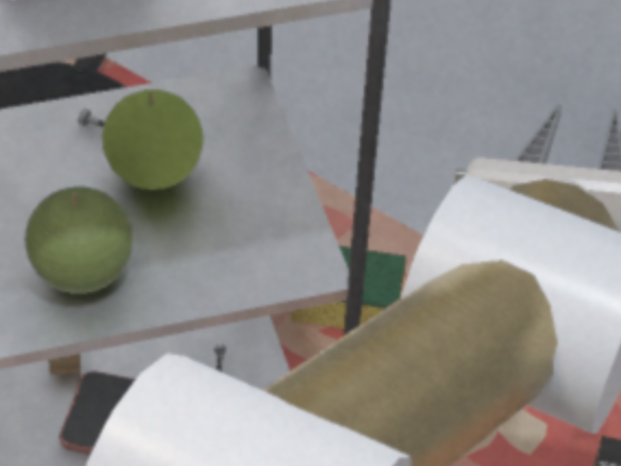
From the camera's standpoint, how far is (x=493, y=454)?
1314 mm

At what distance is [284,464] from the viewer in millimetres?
681

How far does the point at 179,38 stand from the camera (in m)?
0.895

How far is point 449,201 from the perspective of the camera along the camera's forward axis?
87.0 centimetres

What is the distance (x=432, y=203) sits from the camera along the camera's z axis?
107.81 inches

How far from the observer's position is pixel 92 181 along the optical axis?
44.98 inches

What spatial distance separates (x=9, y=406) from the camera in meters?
1.311

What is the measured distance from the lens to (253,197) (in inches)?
44.84

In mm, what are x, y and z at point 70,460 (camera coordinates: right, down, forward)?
(-178, 169, 1280)

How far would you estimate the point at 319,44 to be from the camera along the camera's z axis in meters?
2.982
